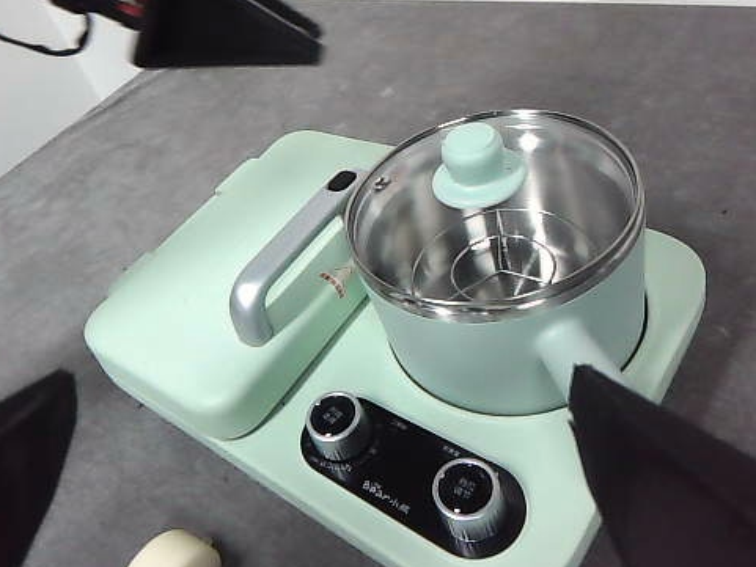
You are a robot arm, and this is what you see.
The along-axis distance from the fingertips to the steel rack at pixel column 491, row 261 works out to 0.265 m.
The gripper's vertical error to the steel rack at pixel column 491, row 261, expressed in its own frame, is 0.096 m down.
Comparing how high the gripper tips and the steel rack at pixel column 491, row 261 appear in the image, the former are lower.
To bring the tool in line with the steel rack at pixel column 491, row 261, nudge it right.
